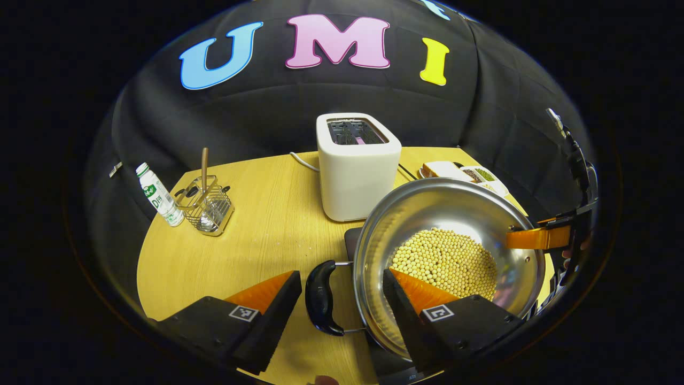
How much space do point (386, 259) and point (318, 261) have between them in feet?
0.396

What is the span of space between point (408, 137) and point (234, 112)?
0.720 meters

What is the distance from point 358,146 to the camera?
0.736 ft

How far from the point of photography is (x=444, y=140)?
744 millimetres

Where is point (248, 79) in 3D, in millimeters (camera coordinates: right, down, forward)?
(-305, -435, 376)

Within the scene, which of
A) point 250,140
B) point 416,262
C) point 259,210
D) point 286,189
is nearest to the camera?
point 416,262

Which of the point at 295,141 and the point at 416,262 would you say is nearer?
the point at 416,262

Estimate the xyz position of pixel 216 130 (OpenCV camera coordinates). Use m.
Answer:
(-0.458, -0.270, 0.461)

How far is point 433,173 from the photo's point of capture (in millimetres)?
365

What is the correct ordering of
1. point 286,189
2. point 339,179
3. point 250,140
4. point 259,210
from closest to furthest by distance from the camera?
point 339,179 < point 259,210 < point 286,189 < point 250,140

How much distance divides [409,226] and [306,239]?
0.177 meters

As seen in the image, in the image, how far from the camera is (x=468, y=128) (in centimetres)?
68.3

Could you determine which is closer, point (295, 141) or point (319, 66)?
point (319, 66)

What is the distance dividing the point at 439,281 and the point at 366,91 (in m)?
0.646

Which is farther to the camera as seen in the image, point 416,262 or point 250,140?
point 250,140

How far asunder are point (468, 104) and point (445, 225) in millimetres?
876

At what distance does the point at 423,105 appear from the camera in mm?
576

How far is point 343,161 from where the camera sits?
0.729ft

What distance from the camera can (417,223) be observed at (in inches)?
8.76

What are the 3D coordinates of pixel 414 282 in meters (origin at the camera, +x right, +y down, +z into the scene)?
(0.057, 0.077, 0.109)

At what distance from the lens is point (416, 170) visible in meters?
0.446

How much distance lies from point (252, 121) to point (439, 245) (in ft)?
2.161

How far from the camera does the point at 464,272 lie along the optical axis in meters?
0.169
